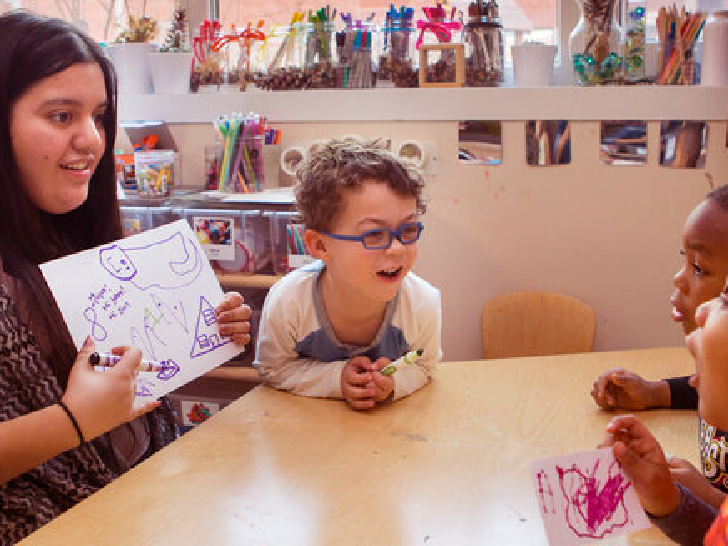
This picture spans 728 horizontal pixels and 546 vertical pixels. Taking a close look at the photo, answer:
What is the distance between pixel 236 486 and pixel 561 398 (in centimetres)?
63

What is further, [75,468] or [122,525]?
[75,468]

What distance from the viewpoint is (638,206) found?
2.57 m

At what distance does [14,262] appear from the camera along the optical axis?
1.37 meters

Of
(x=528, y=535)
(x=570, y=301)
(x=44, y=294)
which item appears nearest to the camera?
(x=528, y=535)

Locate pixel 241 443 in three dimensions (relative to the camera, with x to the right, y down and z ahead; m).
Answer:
(-0.19, 0.27, 1.35)

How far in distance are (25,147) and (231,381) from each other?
60.2 inches

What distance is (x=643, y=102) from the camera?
2.50 metres

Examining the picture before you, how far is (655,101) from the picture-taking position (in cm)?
248

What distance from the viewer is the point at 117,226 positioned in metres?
1.64

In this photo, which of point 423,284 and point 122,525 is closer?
point 122,525

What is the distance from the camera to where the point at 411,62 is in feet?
9.19

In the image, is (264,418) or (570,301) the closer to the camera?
(264,418)

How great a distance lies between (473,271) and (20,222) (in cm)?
166

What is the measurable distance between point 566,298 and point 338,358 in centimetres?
117

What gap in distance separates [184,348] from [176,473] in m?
0.24

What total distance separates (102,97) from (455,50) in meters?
1.47

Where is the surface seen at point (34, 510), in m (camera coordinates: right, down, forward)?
(-0.49, 0.35, 1.29)

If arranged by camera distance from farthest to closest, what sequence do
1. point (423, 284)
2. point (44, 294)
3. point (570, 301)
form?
1. point (570, 301)
2. point (423, 284)
3. point (44, 294)

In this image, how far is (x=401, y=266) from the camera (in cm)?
155

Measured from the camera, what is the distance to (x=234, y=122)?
2842mm

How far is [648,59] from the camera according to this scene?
2628 millimetres

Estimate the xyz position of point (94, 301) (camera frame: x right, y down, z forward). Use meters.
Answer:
(-0.40, 0.04, 1.31)
